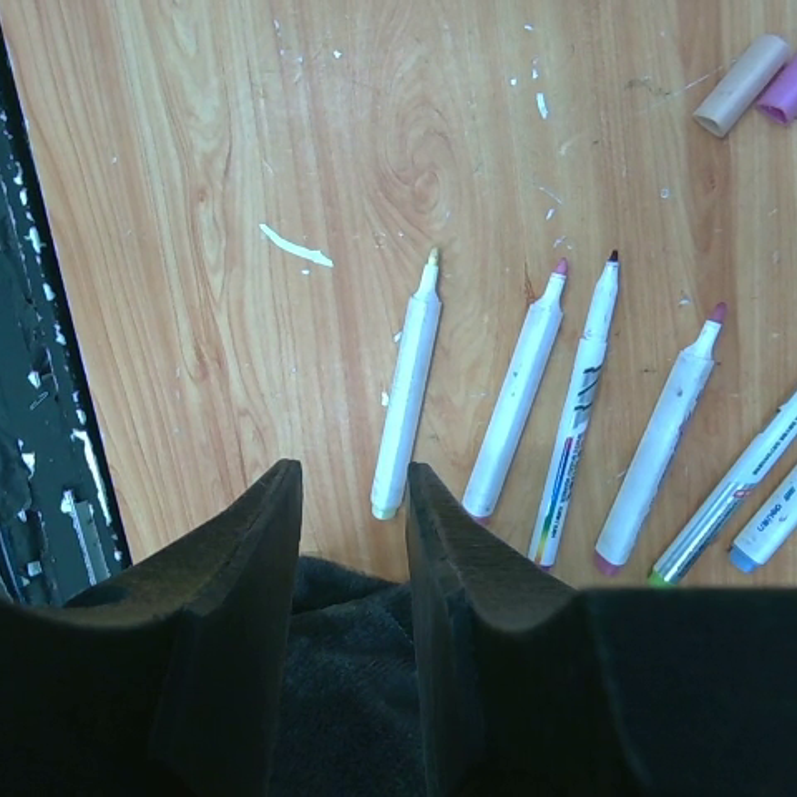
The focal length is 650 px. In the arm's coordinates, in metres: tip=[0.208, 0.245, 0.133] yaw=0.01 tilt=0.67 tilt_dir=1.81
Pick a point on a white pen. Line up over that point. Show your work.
White pen: at (424, 306)
Going straight down, the gripper lands at: (414, 382)
Gap right in the image: about 0.003 m
Gap up in the image: about 0.030 m
Image right, in the arm's axes = (cos(yaw), sin(yaw)) = (cos(0.01), sin(0.01)) = (1.000, 0.010)
Image up, in the arm's axes = (-sin(yaw), cos(yaw)) = (-0.010, 1.000)
Move = gap right * image right + gap up * image up = 0.003 * (1.000, 0.010) + 0.030 * (-0.010, 1.000) = (0.003, 0.030) m
Target = tip + move = (0.208, 0.245) + (0.003, 0.030) = (0.211, 0.275) m
Length of the move = sqrt(0.003^2 + 0.030^2) = 0.030 m
Lined up to begin with (within 0.02 m)? 0.030 >= 0.02, so no
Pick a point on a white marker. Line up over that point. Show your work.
White marker: at (693, 366)
Going straight down, the gripper lands at: (414, 382)
Gap right in the image: about 0.102 m
Gap up in the image: about 0.012 m
Image right, in the arm's axes = (cos(yaw), sin(yaw)) = (cos(0.01), sin(0.01)) = (1.000, 0.010)
Image up, in the arm's axes = (-sin(yaw), cos(yaw)) = (-0.010, 1.000)
Move = gap right * image right + gap up * image up = 0.102 * (1.000, 0.010) + 0.012 * (-0.010, 1.000) = (0.102, 0.013) m
Target = tip + move = (0.208, 0.245) + (0.102, 0.013) = (0.310, 0.258) m
Length of the move = sqrt(0.102^2 + 0.013^2) = 0.103 m
Lined up to begin with (within 0.02 m)? 0.103 >= 0.02, so no
